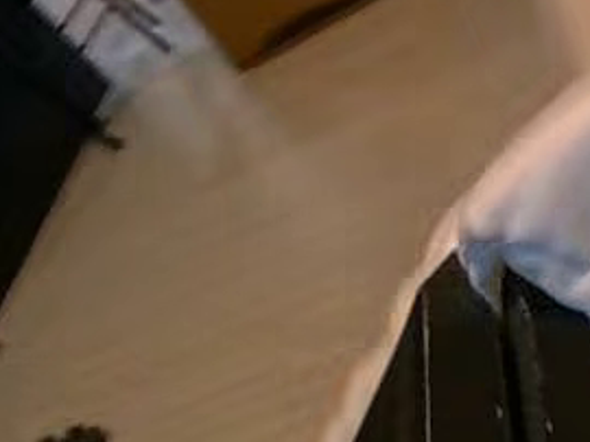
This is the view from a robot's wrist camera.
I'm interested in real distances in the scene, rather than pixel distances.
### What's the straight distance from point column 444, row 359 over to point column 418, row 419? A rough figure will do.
Roughly 6 millimetres.

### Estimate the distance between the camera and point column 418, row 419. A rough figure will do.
Roughly 75 millimetres.

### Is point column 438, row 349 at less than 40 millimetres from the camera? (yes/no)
No.

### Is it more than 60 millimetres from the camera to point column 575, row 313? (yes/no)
Yes.

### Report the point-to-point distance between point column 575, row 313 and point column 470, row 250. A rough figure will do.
Roughly 12 millimetres.

